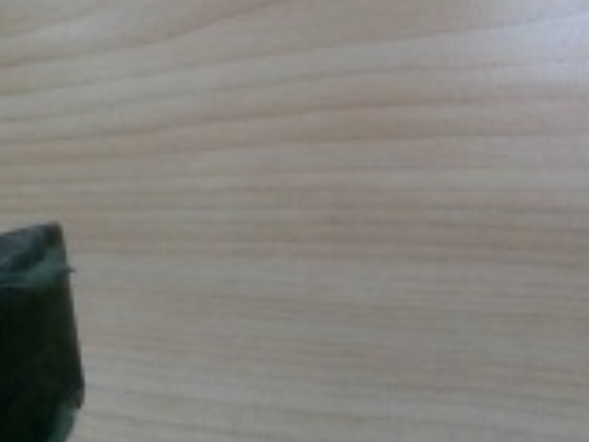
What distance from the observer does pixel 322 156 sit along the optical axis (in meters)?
0.17

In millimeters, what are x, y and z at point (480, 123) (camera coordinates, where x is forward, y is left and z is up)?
(163, -39, 20)

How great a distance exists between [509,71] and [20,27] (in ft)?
0.41

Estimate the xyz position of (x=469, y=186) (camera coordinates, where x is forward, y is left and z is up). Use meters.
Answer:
(0.153, -0.034, 0.007)

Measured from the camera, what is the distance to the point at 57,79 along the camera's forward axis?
7.81 inches

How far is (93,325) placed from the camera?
149 millimetres

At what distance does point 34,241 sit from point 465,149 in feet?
0.32

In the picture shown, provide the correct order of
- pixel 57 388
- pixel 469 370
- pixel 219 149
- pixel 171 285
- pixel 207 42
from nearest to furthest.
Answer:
1. pixel 57 388
2. pixel 469 370
3. pixel 171 285
4. pixel 219 149
5. pixel 207 42

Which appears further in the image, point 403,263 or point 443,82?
point 443,82

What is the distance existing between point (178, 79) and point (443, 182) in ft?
0.23

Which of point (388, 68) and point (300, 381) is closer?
point (300, 381)

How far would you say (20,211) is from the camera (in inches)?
6.75

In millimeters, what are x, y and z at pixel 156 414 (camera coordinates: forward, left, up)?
(135, 22, -31)

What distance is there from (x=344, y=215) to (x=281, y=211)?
12 millimetres

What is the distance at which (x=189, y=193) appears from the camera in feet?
0.55

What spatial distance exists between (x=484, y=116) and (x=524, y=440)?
72 mm

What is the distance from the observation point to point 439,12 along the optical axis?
189 mm

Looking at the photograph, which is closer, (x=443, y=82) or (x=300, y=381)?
(x=300, y=381)

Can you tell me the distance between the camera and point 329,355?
136 millimetres

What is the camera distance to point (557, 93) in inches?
6.48

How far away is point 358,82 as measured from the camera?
0.18 metres

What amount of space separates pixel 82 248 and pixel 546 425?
9.3cm

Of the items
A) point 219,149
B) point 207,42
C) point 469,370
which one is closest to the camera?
point 469,370
